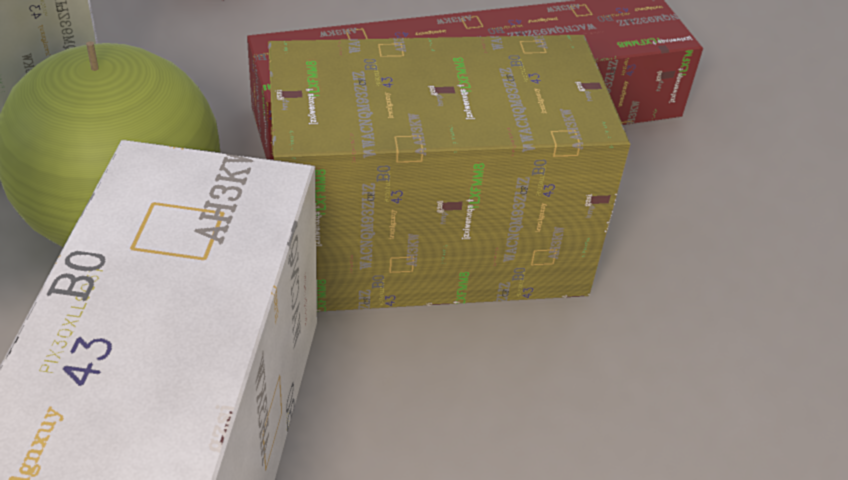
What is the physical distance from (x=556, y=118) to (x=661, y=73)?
4.97 inches

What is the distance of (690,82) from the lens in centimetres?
45.5

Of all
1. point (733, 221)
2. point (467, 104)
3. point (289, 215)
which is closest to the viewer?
point (289, 215)

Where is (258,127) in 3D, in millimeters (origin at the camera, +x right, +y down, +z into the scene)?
(-71, -48, 439)

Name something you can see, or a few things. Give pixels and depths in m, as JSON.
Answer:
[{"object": "box", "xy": [450, 165], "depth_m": 0.330}]

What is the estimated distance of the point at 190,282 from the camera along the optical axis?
27.7cm

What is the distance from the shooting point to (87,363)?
25.6 centimetres

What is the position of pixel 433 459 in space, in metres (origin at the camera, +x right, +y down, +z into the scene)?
(0.003, 0.071, 0.332)

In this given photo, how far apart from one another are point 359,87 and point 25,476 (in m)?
0.168

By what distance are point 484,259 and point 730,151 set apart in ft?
0.504

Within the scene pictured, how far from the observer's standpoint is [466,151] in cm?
32.7

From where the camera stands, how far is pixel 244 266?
0.928ft

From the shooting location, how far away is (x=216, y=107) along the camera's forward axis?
45.3cm

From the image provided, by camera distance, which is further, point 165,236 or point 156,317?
point 165,236

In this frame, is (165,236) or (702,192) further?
(702,192)

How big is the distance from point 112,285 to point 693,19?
0.362 meters

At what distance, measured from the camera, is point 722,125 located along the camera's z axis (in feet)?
1.536

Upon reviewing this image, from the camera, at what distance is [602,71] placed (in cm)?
43.5
